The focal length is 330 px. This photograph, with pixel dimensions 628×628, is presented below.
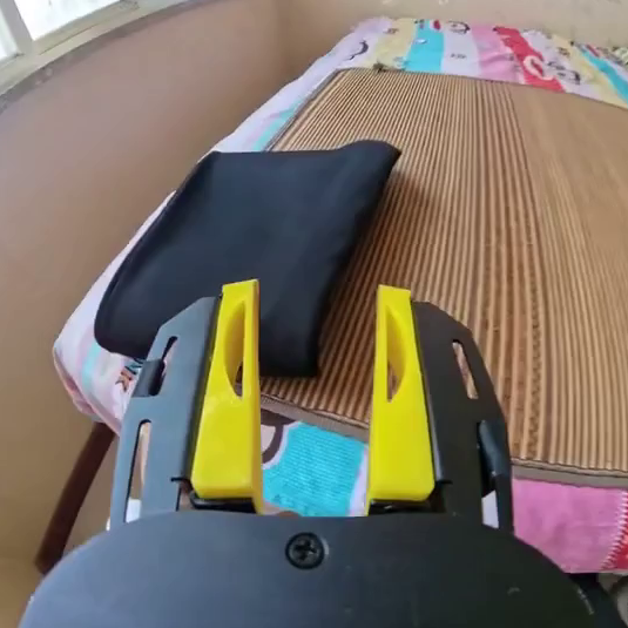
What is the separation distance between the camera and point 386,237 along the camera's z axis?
40.3 cm

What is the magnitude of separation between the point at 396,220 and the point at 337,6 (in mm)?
1463

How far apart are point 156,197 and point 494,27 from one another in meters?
1.526

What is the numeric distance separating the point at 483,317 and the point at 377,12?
1.558m

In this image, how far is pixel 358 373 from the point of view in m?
0.306

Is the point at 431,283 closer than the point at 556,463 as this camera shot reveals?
No

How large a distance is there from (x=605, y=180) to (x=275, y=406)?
24.03 inches

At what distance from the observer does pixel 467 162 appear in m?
0.466

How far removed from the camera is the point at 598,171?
40.8 cm

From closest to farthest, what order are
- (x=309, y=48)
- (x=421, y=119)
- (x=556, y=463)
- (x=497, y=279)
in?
(x=556, y=463)
(x=497, y=279)
(x=421, y=119)
(x=309, y=48)

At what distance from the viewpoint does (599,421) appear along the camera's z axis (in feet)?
0.776

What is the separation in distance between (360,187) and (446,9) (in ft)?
4.615

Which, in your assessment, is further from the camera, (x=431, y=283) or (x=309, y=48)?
(x=309, y=48)

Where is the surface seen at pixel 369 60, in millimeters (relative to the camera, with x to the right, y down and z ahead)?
(160, -748, 802)

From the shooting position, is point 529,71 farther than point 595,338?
Yes

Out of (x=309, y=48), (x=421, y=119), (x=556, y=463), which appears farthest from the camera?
(x=309, y=48)

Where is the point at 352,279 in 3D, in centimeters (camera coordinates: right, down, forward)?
(4.4, -3.8, 37.2)

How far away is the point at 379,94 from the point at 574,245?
1.779 feet

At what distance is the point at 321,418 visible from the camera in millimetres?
288

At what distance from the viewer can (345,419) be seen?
285mm

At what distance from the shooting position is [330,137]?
0.560 meters

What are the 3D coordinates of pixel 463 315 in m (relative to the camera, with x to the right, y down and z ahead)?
(0.156, 0.002, 0.328)

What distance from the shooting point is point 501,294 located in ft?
1.091
